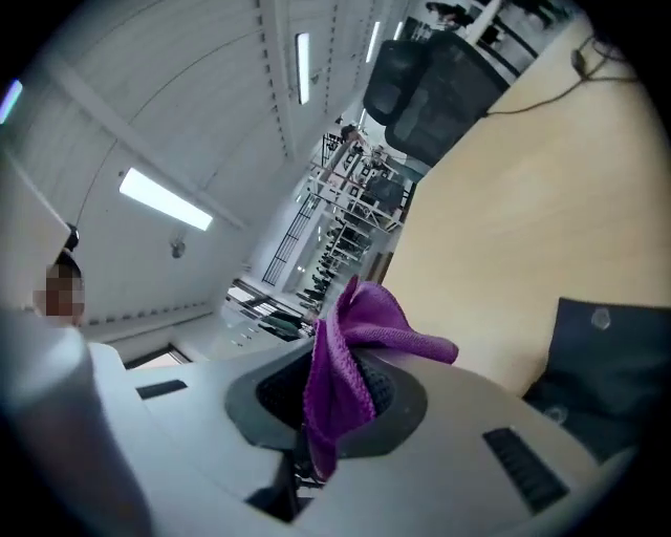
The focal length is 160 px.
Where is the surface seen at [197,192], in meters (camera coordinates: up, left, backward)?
(0.867, 1.601, -1.466)

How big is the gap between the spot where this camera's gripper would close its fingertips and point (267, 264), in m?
4.089

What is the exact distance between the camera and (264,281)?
12.788 feet

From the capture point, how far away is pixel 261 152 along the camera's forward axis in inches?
91.15

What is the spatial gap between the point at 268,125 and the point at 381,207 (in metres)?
2.508

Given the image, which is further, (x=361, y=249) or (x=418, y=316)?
(x=361, y=249)

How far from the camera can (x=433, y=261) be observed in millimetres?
328

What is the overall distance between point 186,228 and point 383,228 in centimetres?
356.8

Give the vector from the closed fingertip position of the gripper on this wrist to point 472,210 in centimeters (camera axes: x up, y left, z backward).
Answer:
(16.5, -29.6, -14.6)

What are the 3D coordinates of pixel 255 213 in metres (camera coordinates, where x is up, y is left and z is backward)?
(1.094, 1.618, -3.105)

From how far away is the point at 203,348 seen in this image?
1.836 m

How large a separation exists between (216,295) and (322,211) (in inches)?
123.27

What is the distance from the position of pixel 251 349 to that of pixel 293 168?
3570 millimetres

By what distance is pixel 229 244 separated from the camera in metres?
2.845

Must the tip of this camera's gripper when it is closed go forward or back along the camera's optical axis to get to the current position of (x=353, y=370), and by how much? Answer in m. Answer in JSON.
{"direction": "back", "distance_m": 0.025}

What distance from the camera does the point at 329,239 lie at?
12.744ft

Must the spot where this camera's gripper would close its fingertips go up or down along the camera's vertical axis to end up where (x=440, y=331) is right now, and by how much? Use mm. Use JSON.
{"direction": "down", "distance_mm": 57}

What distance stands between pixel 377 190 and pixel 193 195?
218.1 cm

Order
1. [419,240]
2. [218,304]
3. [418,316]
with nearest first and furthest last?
1. [418,316]
2. [419,240]
3. [218,304]

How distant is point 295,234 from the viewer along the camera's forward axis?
12.516 ft

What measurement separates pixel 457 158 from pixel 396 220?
2688 millimetres

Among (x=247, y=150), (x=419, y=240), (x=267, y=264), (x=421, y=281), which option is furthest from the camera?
(x=267, y=264)

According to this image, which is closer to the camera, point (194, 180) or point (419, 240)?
point (419, 240)

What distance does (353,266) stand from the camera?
390.8 centimetres

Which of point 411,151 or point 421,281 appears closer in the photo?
point 421,281

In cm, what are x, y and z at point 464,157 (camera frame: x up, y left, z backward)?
(31.0, -38.7, -32.5)

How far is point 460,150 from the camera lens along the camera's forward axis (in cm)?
35.4
